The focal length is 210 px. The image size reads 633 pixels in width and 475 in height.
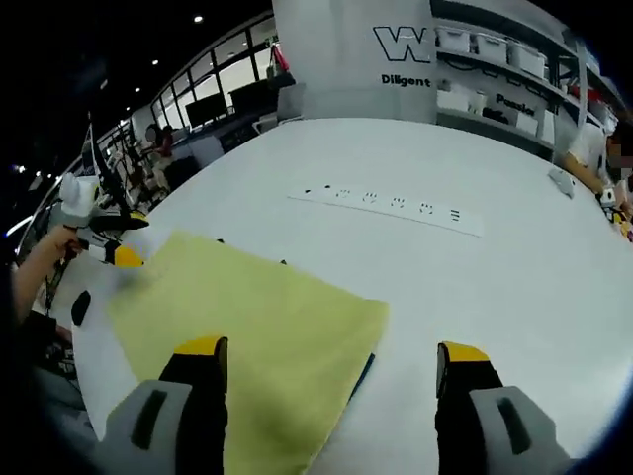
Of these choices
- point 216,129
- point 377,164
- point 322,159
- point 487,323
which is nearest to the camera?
point 487,323

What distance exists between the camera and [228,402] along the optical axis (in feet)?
0.405

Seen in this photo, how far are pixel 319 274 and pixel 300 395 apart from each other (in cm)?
12.0

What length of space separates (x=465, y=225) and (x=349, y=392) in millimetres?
240

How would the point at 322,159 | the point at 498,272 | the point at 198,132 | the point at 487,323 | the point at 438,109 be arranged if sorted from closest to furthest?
the point at 487,323, the point at 498,272, the point at 322,159, the point at 438,109, the point at 198,132

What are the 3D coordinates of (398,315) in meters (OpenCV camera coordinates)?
(0.061, 0.059, 0.169)

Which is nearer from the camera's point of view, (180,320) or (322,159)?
(180,320)

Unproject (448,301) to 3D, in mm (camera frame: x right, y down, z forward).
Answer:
(112, 50, 168)

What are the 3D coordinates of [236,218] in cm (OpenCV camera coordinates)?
(-15.0, -4.8, 31.3)

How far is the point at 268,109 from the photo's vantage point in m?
1.920

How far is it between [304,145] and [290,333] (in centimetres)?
50.4

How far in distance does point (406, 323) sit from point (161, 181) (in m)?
3.218

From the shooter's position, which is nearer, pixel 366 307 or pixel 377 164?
pixel 366 307

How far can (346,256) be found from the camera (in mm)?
225

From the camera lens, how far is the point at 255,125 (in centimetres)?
182.7

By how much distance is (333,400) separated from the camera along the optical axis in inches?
4.71

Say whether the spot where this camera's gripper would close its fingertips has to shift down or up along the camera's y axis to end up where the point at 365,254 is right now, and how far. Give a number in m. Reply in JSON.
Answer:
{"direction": "up", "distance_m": 0.048}

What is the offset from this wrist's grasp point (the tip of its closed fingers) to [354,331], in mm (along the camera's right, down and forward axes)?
(9, 11, 30)

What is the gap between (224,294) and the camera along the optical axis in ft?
0.668

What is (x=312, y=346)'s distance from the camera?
0.154 metres

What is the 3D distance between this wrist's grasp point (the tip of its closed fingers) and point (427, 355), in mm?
76

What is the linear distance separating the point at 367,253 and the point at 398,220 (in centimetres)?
7.0

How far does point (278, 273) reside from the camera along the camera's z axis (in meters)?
0.215

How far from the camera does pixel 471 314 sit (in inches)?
6.03

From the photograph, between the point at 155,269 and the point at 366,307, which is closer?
the point at 366,307

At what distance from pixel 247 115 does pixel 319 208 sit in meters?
2.205

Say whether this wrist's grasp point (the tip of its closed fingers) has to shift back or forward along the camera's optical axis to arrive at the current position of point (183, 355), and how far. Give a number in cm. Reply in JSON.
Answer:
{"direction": "back", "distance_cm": 5.6}
